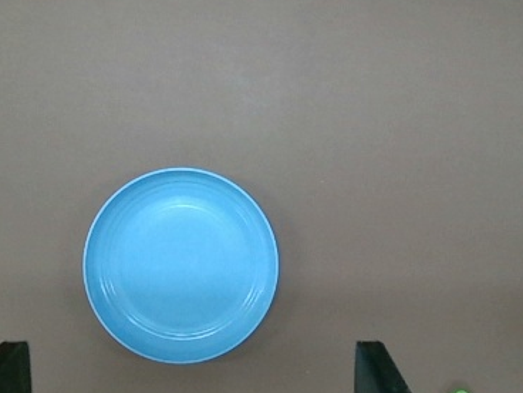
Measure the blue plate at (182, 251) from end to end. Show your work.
Physical span ≈ 19.7 cm
Edges: (181, 168), (181, 362)
Span in the image = 362 - 168 = 194 px
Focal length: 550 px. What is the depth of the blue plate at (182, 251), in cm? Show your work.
Distance = focal length × physical span / span in the image = 550 × 19.7 / 194 = 55.9 cm
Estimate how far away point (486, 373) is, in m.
0.581
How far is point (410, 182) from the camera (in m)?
0.587
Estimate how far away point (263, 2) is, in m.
0.590
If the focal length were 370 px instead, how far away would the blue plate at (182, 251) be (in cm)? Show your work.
Distance = focal length × physical span / span in the image = 370 × 19.7 / 194 = 37.6 cm
